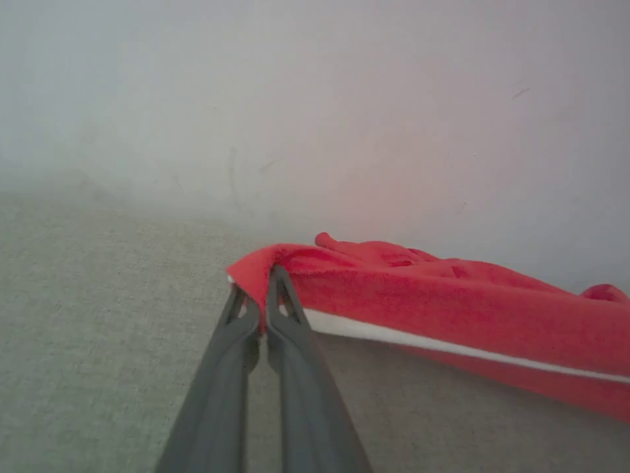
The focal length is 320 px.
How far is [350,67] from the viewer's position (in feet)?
0.887

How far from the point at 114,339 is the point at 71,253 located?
0.078m

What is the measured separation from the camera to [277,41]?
9.97 inches

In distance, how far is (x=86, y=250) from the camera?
20.1cm

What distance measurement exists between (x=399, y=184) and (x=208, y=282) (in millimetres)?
231

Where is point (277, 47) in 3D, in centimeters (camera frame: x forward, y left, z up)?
(25.7, 3.1, 15.4)

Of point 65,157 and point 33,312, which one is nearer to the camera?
point 33,312

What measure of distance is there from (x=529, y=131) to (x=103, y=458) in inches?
15.38

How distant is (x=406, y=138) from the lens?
0.317m

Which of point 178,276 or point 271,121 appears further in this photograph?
point 271,121

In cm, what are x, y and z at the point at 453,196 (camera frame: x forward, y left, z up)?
(36.7, -14.8, 4.3)

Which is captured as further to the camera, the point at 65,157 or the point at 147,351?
the point at 65,157

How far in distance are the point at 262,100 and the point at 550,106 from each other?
0.826ft

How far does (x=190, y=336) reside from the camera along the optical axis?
0.176 metres

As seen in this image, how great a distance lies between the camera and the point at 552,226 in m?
0.400

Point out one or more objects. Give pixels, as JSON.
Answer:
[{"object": "garment", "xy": [479, 316]}]

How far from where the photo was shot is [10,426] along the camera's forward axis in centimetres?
11.9

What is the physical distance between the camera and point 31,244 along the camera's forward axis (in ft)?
0.626
